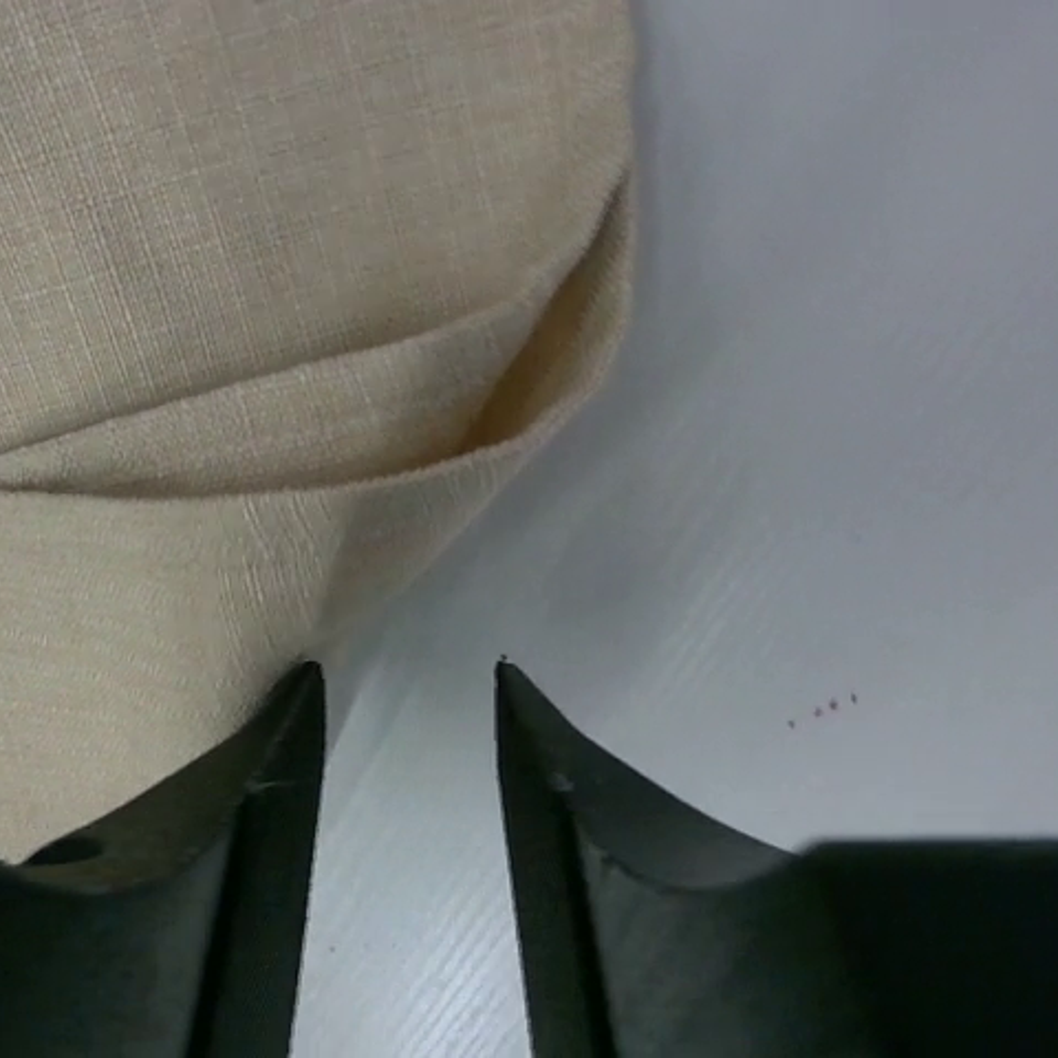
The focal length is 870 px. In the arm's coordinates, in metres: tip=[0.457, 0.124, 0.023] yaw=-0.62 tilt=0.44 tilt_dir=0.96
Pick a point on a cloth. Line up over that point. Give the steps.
Cloth: pixel (146, 320)
Spot straight below the gripper: (404, 622)
Error right in the picture ≈ -0.039 m
Error up in the picture ≈ 0.056 m
Picture right, in the arm's axes = (cos(yaw), sin(yaw)) = (cos(-0.62), sin(-0.62)) = (0.814, -0.581)
Picture up, in the arm's axes = (-sin(yaw), cos(yaw)) = (0.581, 0.814)
Move = error right * picture right + error up * picture up = -0.039 * (0.814, -0.581) + 0.056 * (0.581, 0.814) = (0.001, 0.068) m
Target = tip + move = (0.457, 0.124) + (0.001, 0.068) = (0.458, 0.192) m
Length of the move = sqrt(0.001^2 + 0.068^2) = 0.068 m
Lined up already (within 0.02 m)? 0.068 >= 0.02, so no
